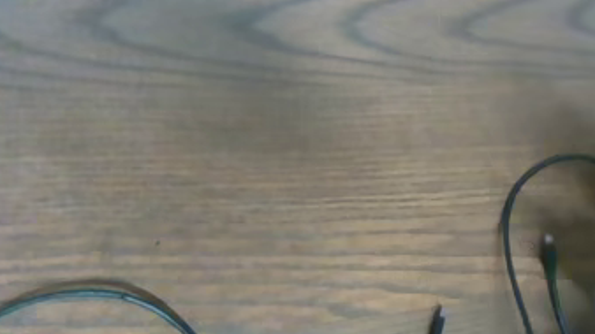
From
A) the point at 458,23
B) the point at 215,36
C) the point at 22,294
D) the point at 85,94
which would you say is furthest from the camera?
the point at 458,23

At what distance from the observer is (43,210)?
0.406m

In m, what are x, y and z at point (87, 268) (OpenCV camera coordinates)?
(-0.136, 0.067, 0.396)

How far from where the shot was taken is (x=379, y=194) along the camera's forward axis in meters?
0.449

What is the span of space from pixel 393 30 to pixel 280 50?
105mm

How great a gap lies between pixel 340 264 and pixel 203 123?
5.81 inches

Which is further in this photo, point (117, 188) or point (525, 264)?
point (525, 264)

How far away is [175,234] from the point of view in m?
0.412

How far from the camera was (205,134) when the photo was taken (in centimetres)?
44.4

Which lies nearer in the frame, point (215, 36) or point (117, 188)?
point (117, 188)

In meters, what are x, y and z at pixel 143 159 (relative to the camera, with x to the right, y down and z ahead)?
(-0.108, -0.005, 0.430)

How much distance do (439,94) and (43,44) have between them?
12.21 inches

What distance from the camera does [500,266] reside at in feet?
1.448

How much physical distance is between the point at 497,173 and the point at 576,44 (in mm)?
179

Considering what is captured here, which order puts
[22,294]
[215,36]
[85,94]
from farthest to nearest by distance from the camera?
[215,36]
[85,94]
[22,294]

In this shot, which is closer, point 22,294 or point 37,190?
point 22,294

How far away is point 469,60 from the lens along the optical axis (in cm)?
51.1

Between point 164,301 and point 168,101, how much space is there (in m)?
0.150

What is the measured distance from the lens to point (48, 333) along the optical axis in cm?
37.7

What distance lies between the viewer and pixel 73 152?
1.390 ft

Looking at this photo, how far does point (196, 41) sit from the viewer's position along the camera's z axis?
0.472 metres

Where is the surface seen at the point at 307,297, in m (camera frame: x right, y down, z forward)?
(0.008, 0.094, 0.409)

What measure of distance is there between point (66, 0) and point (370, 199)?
27.5cm
